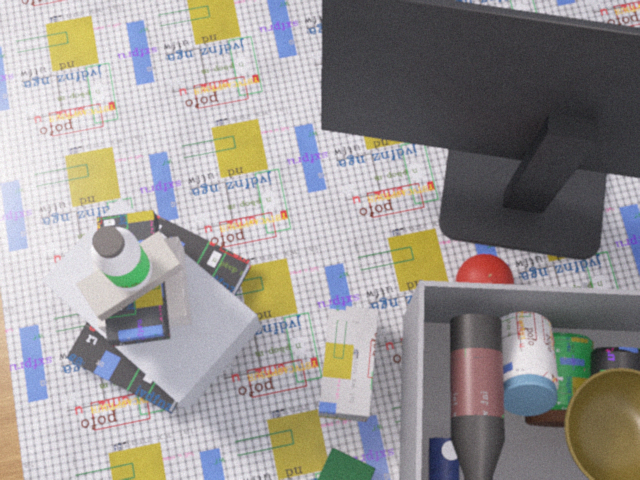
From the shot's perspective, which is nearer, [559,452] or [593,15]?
[559,452]

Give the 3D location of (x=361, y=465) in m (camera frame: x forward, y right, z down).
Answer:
(1.217, 0.052, 0.282)

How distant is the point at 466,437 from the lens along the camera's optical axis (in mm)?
1062

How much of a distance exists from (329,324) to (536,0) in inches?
23.05

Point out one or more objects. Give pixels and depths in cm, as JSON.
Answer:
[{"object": "bottle", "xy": [121, 258], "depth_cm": 96.6}, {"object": "jar", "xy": [528, 364], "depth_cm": 110.6}]

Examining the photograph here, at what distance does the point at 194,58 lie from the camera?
1392 millimetres

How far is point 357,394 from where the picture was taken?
1.185 m

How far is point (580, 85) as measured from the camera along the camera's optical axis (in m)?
0.997

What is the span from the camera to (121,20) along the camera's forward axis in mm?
1408

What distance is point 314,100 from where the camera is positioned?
1.375 meters

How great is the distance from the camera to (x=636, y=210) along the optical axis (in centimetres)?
133.3

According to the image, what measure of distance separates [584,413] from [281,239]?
45.6 centimetres

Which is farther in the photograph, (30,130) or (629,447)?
(30,130)

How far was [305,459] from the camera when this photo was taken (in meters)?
1.244

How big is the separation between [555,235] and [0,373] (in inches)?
51.83

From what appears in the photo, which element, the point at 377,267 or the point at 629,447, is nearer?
the point at 629,447

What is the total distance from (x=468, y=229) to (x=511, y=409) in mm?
282

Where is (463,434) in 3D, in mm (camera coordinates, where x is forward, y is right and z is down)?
(1065, 157, 213)
